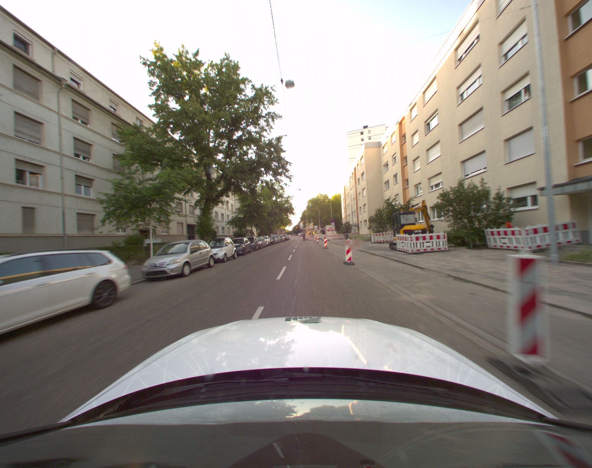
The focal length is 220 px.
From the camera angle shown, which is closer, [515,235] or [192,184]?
[515,235]

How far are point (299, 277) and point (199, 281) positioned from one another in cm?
351

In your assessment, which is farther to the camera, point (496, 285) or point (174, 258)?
point (174, 258)

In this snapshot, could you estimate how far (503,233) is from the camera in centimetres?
1081

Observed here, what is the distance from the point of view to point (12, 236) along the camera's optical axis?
13.6 meters

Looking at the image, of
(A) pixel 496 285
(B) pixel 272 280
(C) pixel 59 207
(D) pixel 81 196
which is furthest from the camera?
(D) pixel 81 196

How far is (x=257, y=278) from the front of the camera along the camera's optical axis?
7.76m

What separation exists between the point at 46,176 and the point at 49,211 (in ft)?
7.82

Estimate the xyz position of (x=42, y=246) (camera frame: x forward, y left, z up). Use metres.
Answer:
(15.17, 17.66, -0.92)

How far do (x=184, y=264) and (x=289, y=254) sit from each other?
9159 millimetres

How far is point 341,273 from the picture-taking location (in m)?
8.60

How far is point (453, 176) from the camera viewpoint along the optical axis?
17.5 meters

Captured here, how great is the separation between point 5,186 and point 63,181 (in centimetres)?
343

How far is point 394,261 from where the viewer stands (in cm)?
1080

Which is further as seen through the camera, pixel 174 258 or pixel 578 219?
pixel 578 219

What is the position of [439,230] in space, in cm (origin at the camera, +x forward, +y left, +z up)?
(2004, -1263, 18)

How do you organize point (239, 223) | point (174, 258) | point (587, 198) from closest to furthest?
point (174, 258) < point (587, 198) < point (239, 223)

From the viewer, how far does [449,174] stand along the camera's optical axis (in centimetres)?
1810

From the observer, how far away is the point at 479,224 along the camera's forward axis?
15091 mm

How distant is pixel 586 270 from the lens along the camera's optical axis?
239 inches

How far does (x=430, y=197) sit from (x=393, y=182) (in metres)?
10.5

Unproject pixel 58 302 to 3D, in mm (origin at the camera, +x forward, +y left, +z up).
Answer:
(4235, 4621, -1317)

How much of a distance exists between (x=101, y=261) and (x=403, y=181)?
1165 inches
